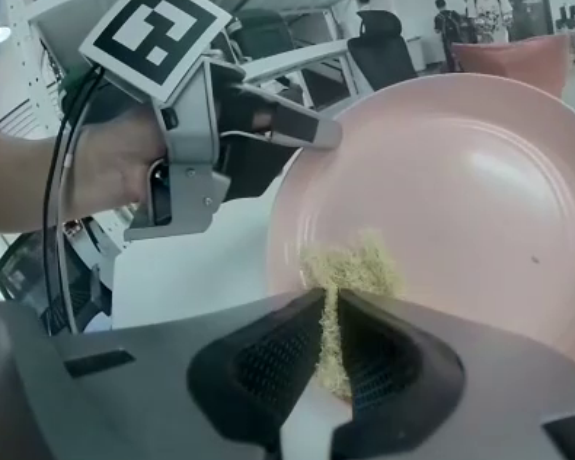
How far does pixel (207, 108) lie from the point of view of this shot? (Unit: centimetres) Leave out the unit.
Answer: 10.6
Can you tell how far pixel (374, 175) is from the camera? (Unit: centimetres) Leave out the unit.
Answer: 18.3
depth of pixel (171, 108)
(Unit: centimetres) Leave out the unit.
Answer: 10.0
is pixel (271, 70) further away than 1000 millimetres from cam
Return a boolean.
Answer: false
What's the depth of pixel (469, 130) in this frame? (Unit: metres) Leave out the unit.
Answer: 0.139
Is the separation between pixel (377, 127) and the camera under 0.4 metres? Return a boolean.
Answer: true
